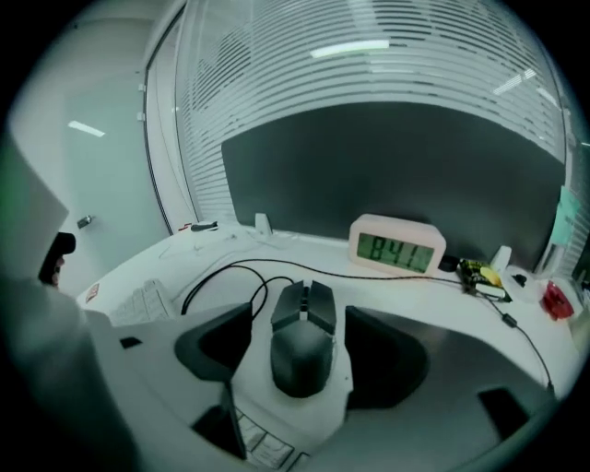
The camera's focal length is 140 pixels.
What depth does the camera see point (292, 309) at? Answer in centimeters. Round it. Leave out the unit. 12
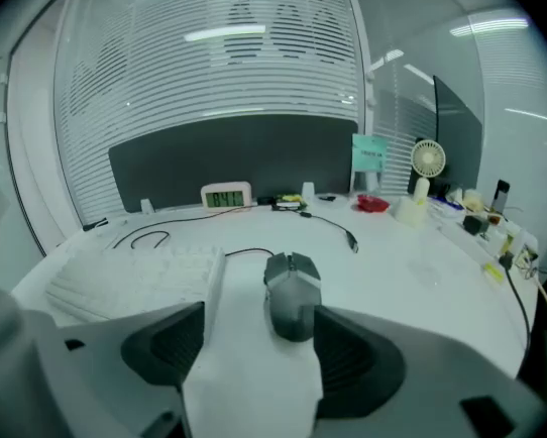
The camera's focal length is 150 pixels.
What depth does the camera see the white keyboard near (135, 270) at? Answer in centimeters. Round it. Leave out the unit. 15
